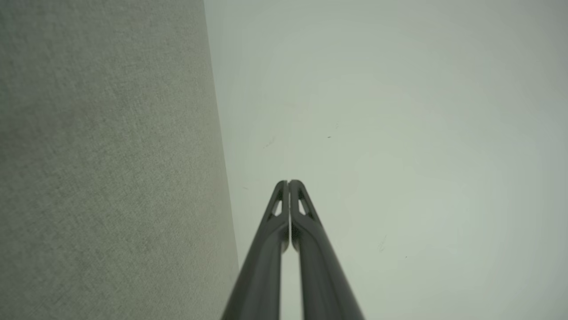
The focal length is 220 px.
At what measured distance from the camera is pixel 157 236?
0.188 metres

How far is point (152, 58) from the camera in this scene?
17.3cm

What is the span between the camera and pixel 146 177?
17.1 centimetres

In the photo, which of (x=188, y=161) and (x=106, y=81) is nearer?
(x=106, y=81)

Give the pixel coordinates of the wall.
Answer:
[400, 133]

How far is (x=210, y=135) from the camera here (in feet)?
1.018

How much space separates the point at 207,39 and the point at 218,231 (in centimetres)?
28.5

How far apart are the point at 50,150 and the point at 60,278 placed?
6.7 centimetres

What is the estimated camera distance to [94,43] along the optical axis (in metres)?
0.121

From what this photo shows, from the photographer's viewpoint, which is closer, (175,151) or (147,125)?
(147,125)

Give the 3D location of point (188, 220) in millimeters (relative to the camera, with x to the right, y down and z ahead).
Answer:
(-106, 77, 245)

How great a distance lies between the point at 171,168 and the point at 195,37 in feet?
0.507

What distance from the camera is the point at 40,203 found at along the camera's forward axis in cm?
9.7

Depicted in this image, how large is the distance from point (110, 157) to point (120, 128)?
2.0 centimetres

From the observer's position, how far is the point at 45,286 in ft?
0.328

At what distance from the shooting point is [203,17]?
0.932ft

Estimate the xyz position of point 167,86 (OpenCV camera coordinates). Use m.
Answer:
(-0.103, -0.059, 0.196)

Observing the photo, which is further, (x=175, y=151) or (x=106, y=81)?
(x=175, y=151)

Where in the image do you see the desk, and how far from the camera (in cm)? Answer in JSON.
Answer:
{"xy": [111, 155], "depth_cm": 13.6}
